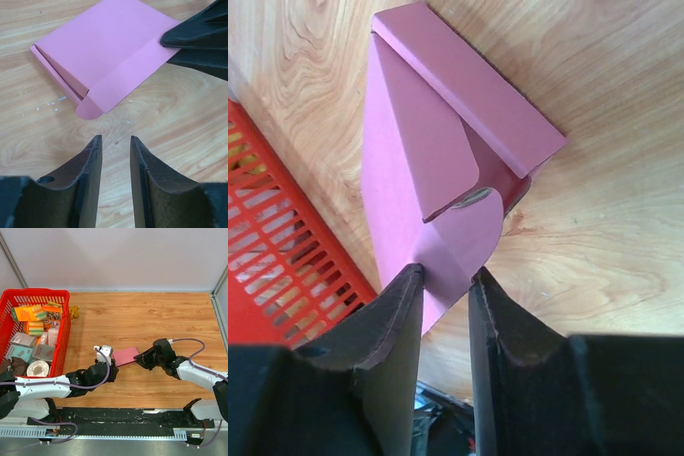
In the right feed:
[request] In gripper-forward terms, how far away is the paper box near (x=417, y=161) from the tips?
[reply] 2.2cm
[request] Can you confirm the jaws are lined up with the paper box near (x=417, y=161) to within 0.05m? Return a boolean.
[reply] true
